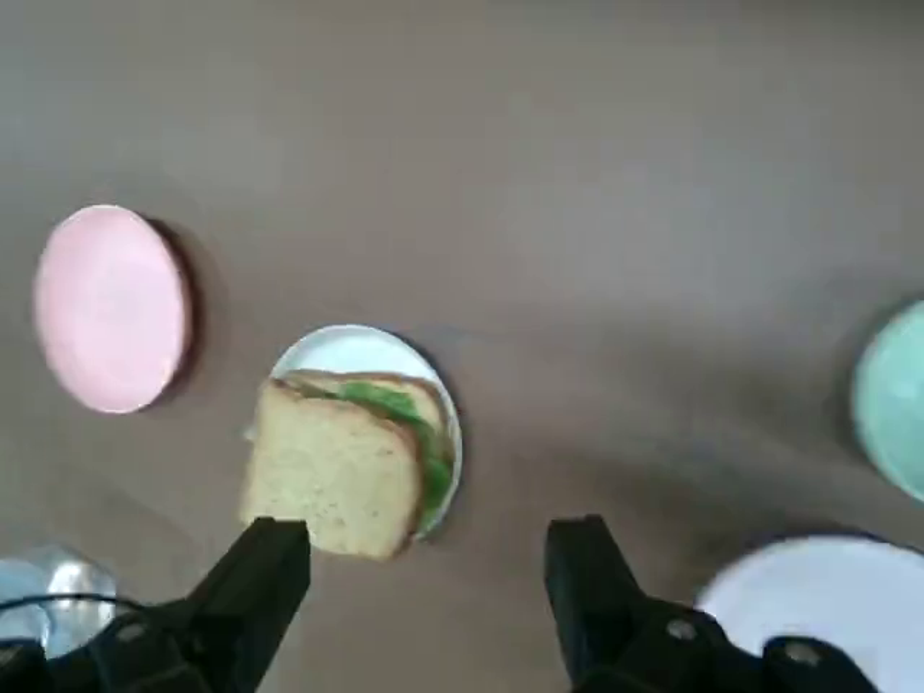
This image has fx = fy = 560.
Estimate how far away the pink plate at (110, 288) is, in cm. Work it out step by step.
Real size ≈ 19.7 cm
Edge pixels: (111, 207), (111, 412)
Size in pixels = 412 - 207 = 205 px
Depth = focal length × real size / size in pixels = 560 × 19.7 / 205 = 53.8 cm
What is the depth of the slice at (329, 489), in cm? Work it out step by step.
Real size ≈ 10.5 cm
Edge pixels: (314, 544), (354, 405)
Size in pixels = √((354 - 314)² + (544 - 405)²) = 145 px
Depth = focal length × real size / size in pixels = 560 × 10.5 / 145 = 40.6 cm
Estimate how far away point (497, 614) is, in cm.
43.5
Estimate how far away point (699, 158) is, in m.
0.354
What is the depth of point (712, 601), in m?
0.363
